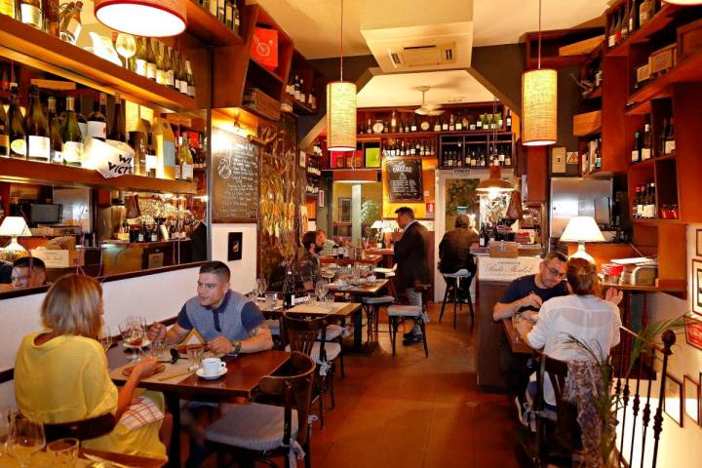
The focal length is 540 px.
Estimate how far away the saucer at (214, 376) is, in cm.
261.5
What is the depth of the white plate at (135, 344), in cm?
298.8
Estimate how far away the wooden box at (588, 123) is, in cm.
585.5
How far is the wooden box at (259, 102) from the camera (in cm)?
488.3
